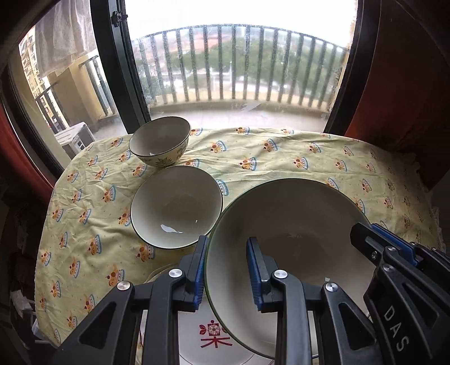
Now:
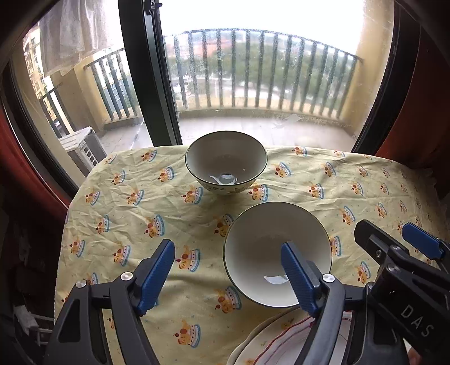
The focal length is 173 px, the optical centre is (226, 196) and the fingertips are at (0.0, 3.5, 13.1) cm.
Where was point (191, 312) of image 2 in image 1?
[120, 259]
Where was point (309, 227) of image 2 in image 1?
[208, 187]
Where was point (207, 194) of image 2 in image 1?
[149, 169]
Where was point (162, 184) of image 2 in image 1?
[121, 163]
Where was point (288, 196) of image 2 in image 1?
[217, 168]
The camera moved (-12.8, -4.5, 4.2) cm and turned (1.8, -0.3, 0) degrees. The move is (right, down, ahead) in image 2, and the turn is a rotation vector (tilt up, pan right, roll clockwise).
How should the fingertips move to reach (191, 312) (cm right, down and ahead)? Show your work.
Match in image 1: (120, 259)
Lens distortion: too large to triangulate
Depth ≈ 19.2 cm
Right of the camera ≈ -4.8 cm
Down from the camera ≈ 15.7 cm
Offset = (right, down, depth) - fingertips = (-4.8, 15.7, 19.2) - (0.0, 3.5, 13.1) = (-4.8, 12.2, 6.1) cm
Between the fingers? no
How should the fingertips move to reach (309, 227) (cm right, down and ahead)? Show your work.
Match in image 1: (208, 187)
Lens distortion: too large to triangulate
Depth ≈ 19.9 cm
Right of the camera ≈ 10.5 cm
Down from the camera ≈ 4.0 cm
Offset = (right, down, depth) - fingertips = (10.5, 4.0, 19.9) - (0.0, 3.5, 13.1) = (10.5, 0.5, 6.8) cm
Between the fingers? no
